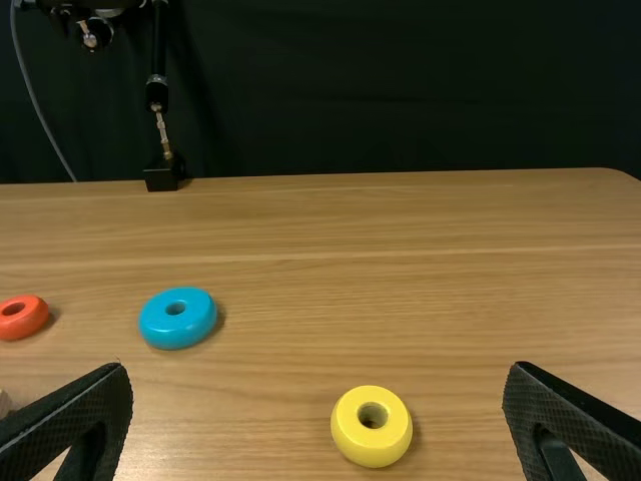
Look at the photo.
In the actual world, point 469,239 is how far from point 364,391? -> 25.6 cm.
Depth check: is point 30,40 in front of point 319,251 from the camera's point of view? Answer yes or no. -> No.
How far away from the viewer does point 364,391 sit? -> 24.9 cm.
